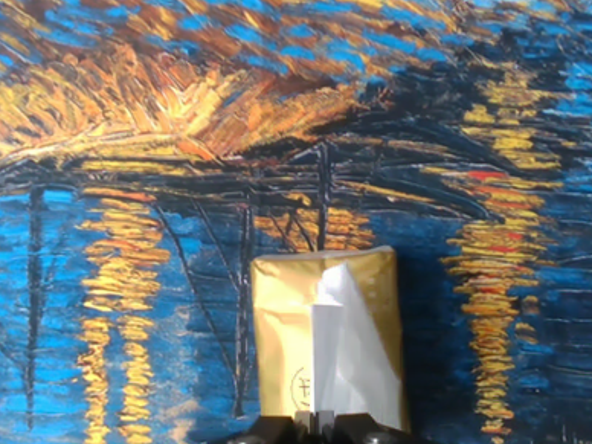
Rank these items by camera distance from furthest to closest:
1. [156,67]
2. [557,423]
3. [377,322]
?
1. [156,67]
2. [557,423]
3. [377,322]

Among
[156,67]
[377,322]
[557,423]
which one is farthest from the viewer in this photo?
[156,67]

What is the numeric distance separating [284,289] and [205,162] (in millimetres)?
117

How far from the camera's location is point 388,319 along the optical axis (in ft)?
1.32

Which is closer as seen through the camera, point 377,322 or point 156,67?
point 377,322

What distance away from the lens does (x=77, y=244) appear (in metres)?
0.48

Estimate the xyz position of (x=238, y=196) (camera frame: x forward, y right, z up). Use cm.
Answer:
(47.0, -3.9, 1.8)

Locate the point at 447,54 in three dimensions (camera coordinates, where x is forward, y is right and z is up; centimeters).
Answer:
(45.8, 10.1, 11.2)

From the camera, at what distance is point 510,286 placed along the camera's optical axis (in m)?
0.45

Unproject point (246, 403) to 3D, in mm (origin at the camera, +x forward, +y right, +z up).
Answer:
(466, -33, -123)

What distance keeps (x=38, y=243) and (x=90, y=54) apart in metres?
0.13

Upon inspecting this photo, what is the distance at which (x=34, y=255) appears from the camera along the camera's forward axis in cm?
48.3

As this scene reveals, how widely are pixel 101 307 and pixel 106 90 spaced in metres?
0.15

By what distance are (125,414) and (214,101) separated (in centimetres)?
22.1

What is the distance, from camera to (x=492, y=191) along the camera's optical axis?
45.4 cm

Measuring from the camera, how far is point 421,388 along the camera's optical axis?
0.46 metres

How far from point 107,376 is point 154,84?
0.20 metres

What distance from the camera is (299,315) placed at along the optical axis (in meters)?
0.40

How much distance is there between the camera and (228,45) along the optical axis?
472 millimetres

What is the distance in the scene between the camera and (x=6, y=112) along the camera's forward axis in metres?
0.49

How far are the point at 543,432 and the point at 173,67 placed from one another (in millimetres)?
348

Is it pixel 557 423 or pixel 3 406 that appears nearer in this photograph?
pixel 557 423
